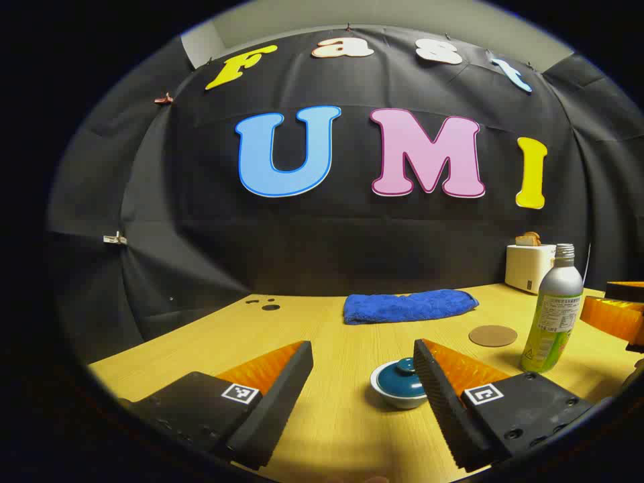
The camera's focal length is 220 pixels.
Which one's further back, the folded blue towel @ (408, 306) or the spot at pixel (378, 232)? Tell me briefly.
I think the spot at pixel (378, 232).
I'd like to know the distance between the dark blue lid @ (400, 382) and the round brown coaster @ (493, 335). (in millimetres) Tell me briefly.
The distance is about 257 mm.
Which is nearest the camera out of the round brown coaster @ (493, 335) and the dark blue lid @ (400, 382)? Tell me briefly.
The nearer one is the dark blue lid.
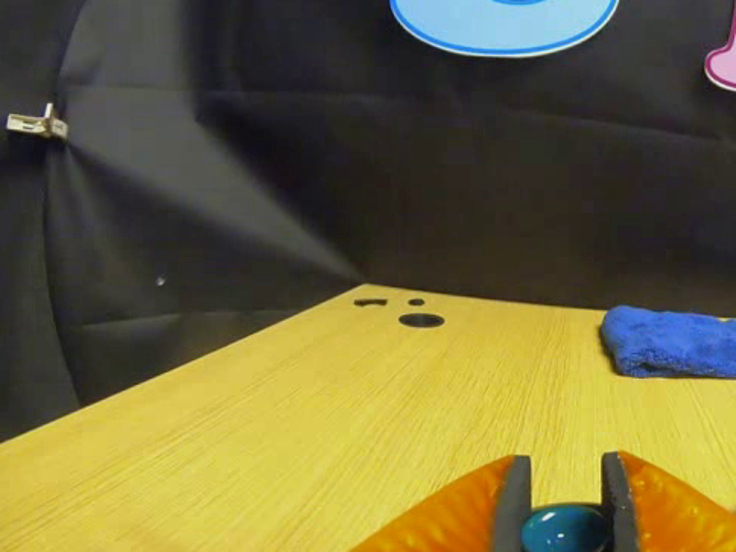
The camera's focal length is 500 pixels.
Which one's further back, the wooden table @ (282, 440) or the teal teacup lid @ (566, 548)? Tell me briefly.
I think the wooden table.
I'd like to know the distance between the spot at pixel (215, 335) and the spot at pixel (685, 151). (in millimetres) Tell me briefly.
The distance is about 695 mm.
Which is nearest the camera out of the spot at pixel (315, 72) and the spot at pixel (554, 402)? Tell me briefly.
The nearer one is the spot at pixel (554, 402).
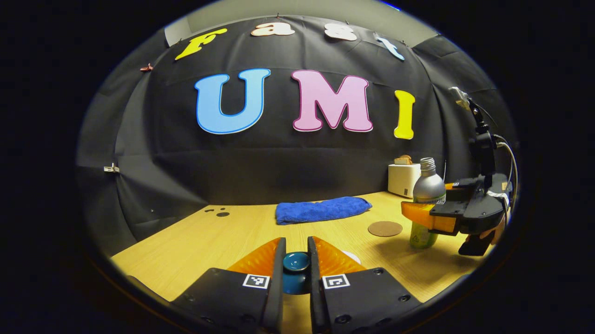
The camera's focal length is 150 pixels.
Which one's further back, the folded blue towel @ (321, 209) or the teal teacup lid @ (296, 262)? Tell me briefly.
I think the folded blue towel.
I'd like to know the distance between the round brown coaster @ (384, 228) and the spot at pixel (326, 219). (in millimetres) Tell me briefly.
The distance is about 186 mm.
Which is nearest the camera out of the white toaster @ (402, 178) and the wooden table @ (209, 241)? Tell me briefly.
The nearer one is the wooden table.
